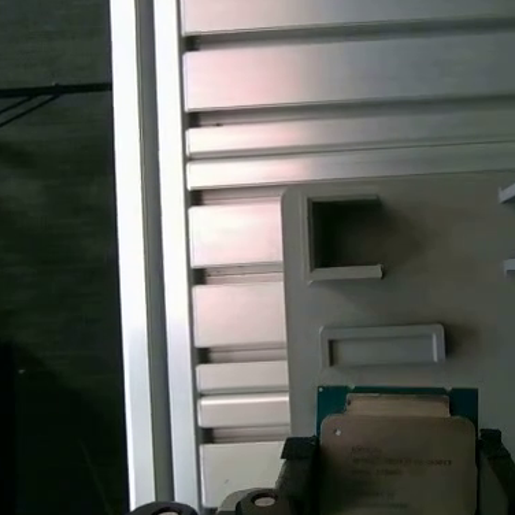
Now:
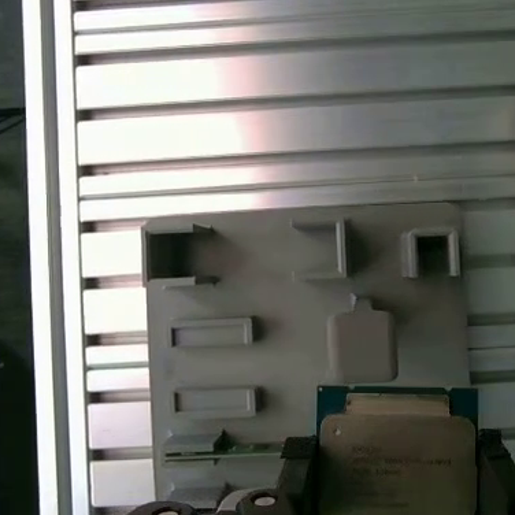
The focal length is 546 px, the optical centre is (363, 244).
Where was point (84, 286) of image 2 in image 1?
[193, 280]
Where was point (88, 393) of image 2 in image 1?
[200, 429]
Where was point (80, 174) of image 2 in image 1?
[186, 125]
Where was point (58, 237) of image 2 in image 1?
[156, 211]
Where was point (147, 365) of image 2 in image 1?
[285, 390]
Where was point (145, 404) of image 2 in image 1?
[282, 446]
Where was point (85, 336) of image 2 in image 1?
[195, 349]
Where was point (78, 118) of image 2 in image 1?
[184, 49]
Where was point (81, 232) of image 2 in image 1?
[189, 204]
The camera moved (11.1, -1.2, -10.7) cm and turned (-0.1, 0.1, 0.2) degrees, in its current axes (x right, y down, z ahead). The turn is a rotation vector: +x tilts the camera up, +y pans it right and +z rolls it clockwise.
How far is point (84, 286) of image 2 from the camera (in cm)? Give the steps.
In image 1: (193, 280)
Lens distortion: small
With the camera's turn undone = (193, 280) rotated by (0.1, -0.1, -0.2) degrees = (192, 280)
Disparity in x = 192 − 84 = 108 px
Pixels from centre = 192 − 363 = -171 px
Depth = (focal length × move right − pixels from centre × move ahead) / disparity = (546 × 11.1 − (-171) × (-10.7)) / 108 = (6060.6 − 1829.7) / 108 = 4230.9 / 108 = 39.2 cm
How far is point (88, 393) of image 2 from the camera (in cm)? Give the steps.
In image 1: (200, 429)
Lens distortion: small
With the camera's turn undone = (200, 429) rotated by (0.1, -0.1, -0.2) degrees = (200, 429)
Disparity in x = 200 − 88 = 112 px
Pixels from centre = 200 − 363 = -163 px
Depth = (focal length × move right − pixels from centre × move ahead) / disparity = (546 × 11.1 − (-163) × (-10.7)) / 112 = (6060.6 − 1744.1) / 112 = 4316.5 / 112 = 38.5 cm
